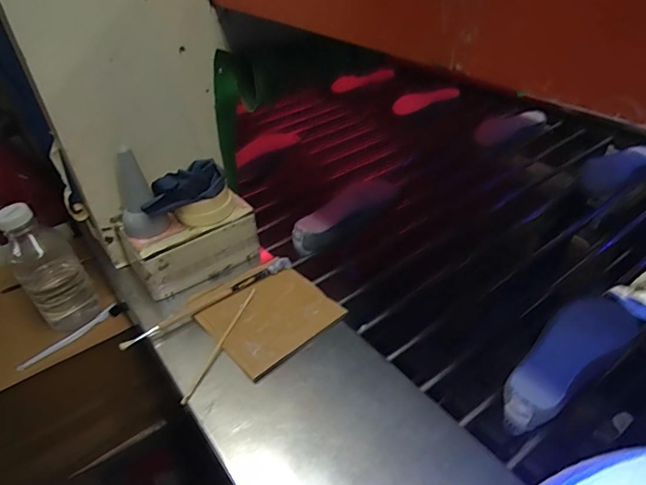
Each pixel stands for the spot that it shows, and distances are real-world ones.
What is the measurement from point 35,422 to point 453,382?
69.1 centimetres

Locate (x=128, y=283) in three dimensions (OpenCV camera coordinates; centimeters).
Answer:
(-34.4, 7.3, 77.8)

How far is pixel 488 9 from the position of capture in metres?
0.328

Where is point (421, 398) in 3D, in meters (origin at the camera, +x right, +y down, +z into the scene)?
(0.120, 0.192, 0.556)

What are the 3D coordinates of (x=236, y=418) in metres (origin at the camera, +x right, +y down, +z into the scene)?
(-0.104, 0.210, 0.532)

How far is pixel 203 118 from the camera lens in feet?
2.383

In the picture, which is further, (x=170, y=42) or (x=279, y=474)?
(x=170, y=42)

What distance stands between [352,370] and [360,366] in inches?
0.53

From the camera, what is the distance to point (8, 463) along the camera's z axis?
0.755 m

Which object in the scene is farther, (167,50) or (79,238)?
(79,238)

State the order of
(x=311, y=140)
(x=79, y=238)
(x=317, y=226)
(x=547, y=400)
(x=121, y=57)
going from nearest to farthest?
(x=547, y=400) → (x=121, y=57) → (x=317, y=226) → (x=79, y=238) → (x=311, y=140)

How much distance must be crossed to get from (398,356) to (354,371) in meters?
0.100

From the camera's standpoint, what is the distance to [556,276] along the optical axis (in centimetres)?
78.7

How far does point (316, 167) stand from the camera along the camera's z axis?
113.2 centimetres

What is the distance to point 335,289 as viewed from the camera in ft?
2.491

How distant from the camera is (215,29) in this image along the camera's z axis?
0.681 metres

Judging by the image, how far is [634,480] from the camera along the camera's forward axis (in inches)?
9.03

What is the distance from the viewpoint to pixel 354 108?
143.2 cm

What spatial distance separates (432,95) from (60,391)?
1.212 m

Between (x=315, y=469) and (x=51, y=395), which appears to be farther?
(x=51, y=395)

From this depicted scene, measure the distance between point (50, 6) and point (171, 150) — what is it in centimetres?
25.2

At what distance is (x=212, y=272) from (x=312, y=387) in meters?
0.275

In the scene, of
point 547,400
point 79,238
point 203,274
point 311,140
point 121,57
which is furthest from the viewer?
point 311,140
